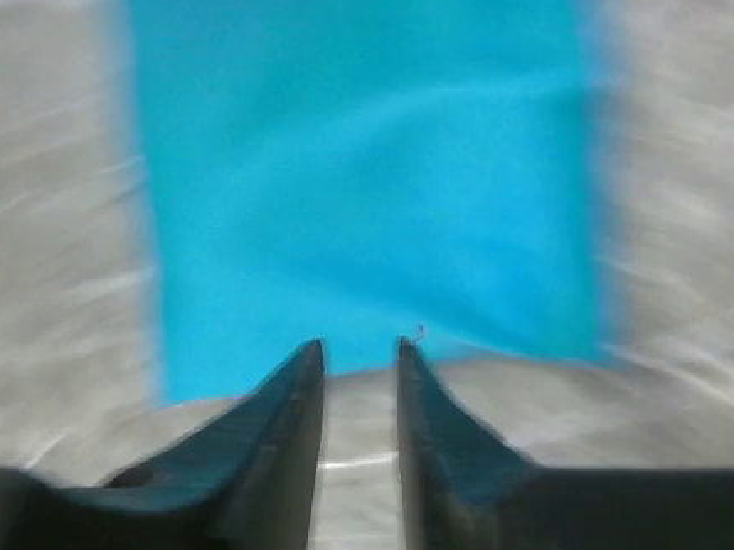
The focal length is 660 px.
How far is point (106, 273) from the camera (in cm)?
31.8
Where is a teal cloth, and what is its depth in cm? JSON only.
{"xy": [366, 81], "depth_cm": 27.4}
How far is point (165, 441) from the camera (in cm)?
31.8
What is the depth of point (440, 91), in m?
0.27
